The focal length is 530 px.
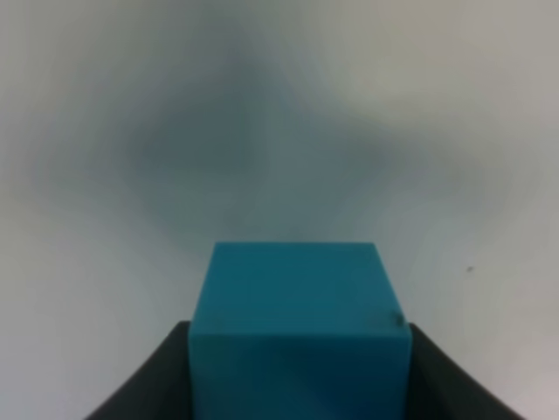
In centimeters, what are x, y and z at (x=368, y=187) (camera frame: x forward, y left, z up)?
(17.5, -2.8, 0.8)

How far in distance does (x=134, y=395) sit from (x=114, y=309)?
0.361 feet

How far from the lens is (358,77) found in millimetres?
163

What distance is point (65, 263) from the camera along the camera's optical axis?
7.36 inches

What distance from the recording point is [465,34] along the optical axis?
158 mm

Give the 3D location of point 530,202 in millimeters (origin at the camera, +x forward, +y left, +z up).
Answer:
(175, -81, 4)

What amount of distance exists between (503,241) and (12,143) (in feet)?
0.540

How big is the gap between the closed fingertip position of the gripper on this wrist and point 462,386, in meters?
0.042

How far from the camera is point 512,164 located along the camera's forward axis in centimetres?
17.1

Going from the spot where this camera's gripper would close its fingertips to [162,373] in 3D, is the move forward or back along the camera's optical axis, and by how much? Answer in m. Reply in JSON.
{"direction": "back", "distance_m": 0.028}

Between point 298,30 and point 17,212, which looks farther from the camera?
point 17,212

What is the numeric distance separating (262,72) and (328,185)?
42 mm

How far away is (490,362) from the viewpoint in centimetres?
19.7

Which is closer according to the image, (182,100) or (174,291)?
(182,100)

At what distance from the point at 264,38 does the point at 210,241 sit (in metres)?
0.069

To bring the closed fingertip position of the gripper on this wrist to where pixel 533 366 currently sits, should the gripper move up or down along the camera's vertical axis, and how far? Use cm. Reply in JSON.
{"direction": "down", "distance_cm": 2.6}

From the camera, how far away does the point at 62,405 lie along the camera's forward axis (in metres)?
0.209

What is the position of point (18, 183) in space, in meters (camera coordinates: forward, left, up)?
(0.177, 0.088, 0.010)

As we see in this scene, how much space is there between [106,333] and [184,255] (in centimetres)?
4.5

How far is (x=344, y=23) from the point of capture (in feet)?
0.518

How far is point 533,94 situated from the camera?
0.536ft

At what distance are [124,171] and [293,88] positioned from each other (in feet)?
0.201

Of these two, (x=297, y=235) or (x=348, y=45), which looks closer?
(x=348, y=45)

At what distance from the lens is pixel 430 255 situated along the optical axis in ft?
0.599

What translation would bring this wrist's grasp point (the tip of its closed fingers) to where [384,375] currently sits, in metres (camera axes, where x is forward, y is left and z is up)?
(-0.021, -0.016, -0.001)
